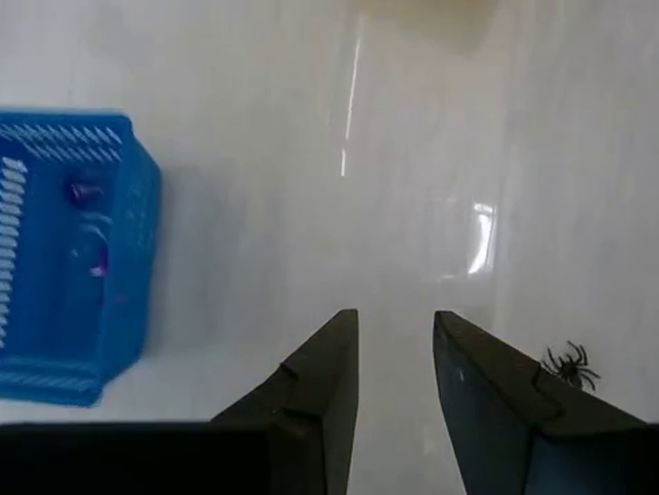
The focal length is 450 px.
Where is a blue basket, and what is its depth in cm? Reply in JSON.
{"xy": [40, 197], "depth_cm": 28.8}
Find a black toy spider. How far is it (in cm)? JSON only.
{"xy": [574, 371], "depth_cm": 25.4}
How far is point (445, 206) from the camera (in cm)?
27.0
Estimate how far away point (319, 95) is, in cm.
28.3
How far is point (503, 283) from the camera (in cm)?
26.3
